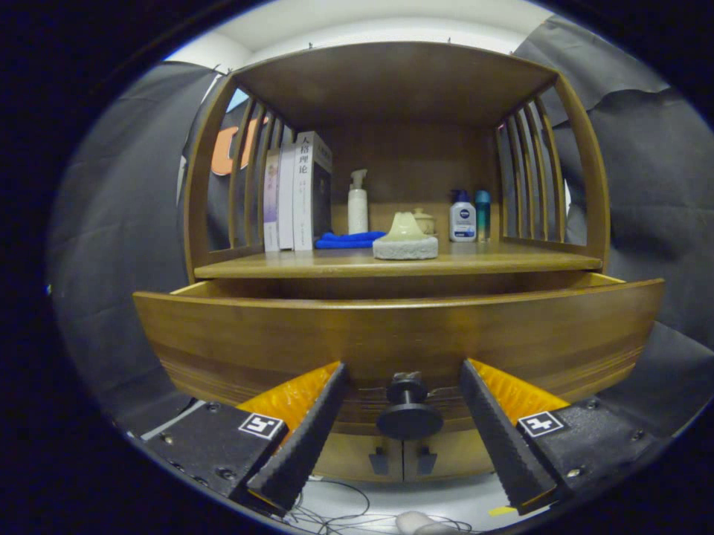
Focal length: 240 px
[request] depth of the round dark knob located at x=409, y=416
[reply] 95 millimeters.
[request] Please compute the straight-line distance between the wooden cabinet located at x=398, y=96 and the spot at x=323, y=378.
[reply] 550 millimeters.
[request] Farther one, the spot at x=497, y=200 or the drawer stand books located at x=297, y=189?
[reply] The spot at x=497, y=200.
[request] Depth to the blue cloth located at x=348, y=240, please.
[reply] 433 millimeters.
